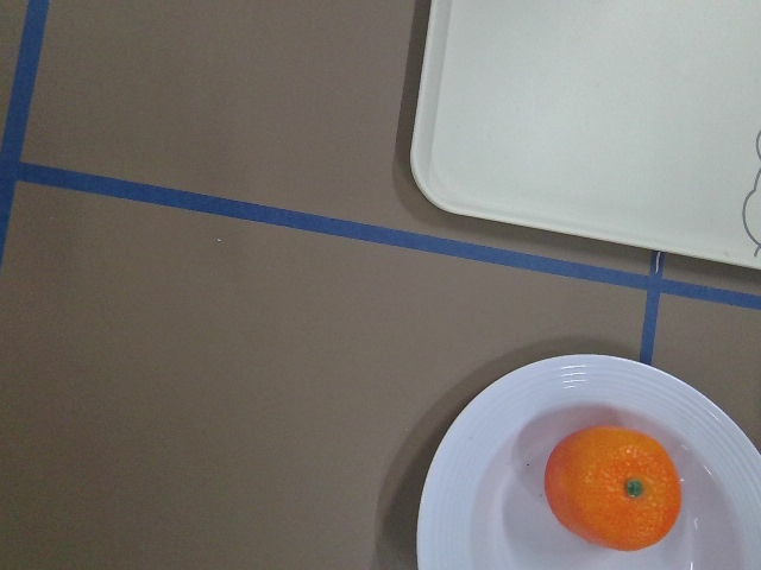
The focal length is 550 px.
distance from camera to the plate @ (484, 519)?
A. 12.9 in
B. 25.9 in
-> A
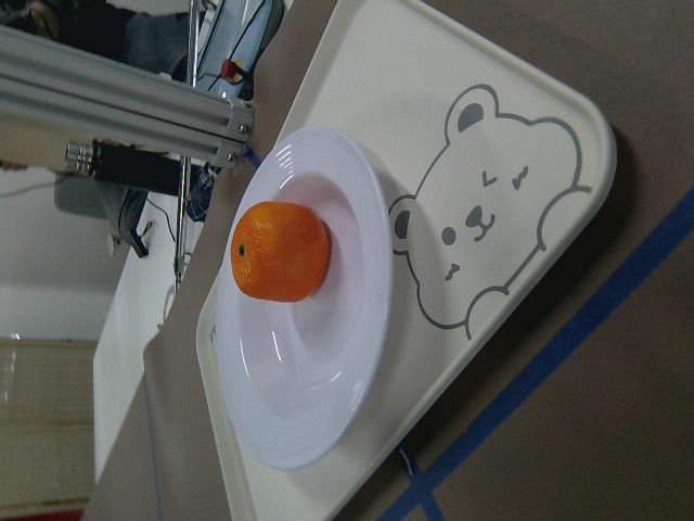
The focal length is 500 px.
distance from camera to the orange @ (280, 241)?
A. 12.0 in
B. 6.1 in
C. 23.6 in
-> A
